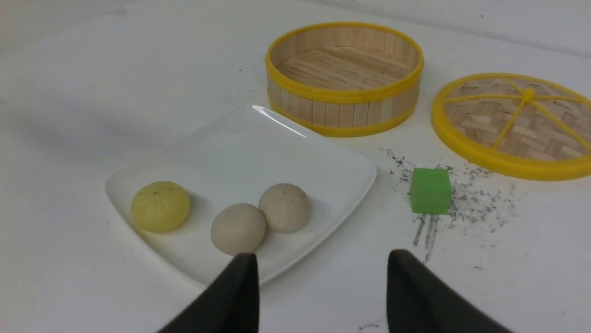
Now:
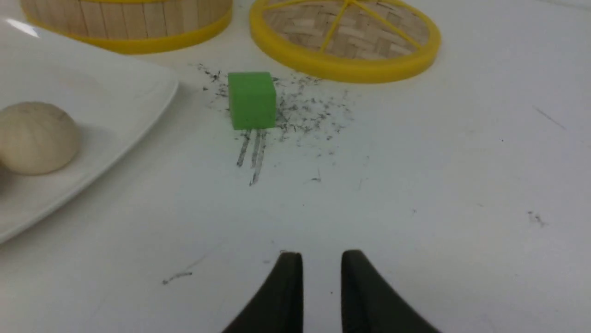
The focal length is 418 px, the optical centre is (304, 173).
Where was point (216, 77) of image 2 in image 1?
[400, 162]
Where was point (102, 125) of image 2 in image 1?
[321, 198]
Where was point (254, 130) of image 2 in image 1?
[428, 215]
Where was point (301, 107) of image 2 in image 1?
[470, 198]
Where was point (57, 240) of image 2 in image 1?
[295, 281]
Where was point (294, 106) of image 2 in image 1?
[464, 196]
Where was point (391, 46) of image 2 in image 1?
[563, 148]
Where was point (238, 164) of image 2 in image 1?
[414, 244]
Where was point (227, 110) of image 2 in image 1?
[408, 194]
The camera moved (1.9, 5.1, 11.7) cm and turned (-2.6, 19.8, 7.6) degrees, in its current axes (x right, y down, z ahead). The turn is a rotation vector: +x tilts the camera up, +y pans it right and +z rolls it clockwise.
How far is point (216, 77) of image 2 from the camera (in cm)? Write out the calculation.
Match in image 1: (400, 162)
Lens distortion: small
With the camera's turn undone = (400, 162) rotated by (2.6, -19.8, -7.6) degrees = (251, 140)
Disparity in y = 140 - 77 = 63 px
Pixels from centre = 140 - 173 = -33 px
Depth = (focal length * move down - pixels from centre * move ahead) / disparity = (418 * 5.1 - (-33) * 11.7) / 63 = (2131.8 - (-386.1)) / 63 = 2517.9 / 63 = 40.0 cm
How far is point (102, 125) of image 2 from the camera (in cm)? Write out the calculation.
Match in image 1: (321, 198)
Lens distortion: small
With the camera's turn undone = (321, 198) rotated by (2.6, -19.8, -7.6) degrees = (175, 187)
Disparity in x = 175 - 102 = 73 px
Pixels from centre = 175 - 304 = -129 px
Depth = (focal length * move right - pixels from centre * move ahead) / disparity = (418 * 1.9 - (-129) * 11.7) / 73 = (794.2 - (-1509.3)) / 73 = 2303.5 / 73 = 31.6 cm
